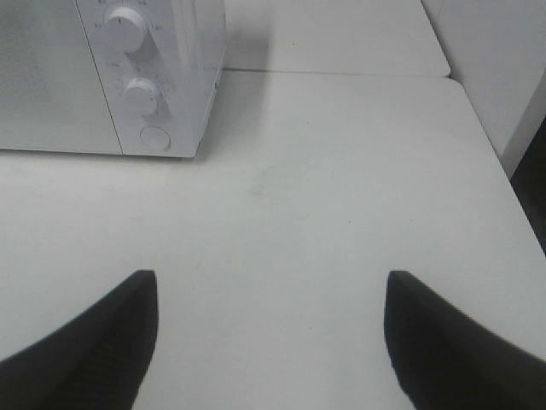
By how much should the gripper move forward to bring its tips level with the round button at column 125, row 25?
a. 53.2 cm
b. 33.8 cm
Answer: b
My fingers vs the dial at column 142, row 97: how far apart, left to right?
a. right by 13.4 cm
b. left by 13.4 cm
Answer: b
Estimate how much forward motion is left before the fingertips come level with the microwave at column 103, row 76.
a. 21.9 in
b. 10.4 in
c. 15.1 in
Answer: c
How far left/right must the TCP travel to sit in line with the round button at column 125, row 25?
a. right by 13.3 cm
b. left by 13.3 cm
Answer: b
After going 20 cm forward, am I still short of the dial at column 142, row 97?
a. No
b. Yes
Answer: b
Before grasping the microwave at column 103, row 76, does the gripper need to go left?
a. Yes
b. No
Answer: a
